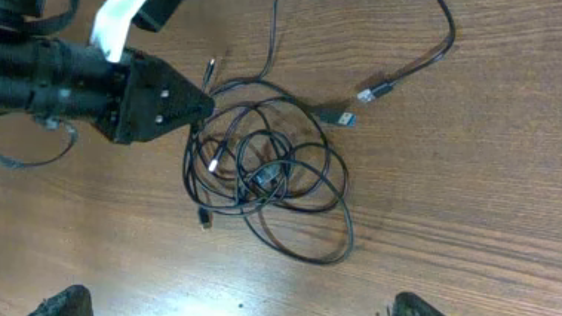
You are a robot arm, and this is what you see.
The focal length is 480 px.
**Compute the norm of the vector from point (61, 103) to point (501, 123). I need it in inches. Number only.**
12.7

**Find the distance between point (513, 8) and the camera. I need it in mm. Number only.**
372

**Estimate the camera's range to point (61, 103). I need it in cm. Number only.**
31.9

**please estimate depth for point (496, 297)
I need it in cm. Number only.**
37.9

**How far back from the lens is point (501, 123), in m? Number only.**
0.377

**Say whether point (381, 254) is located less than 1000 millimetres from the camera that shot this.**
yes

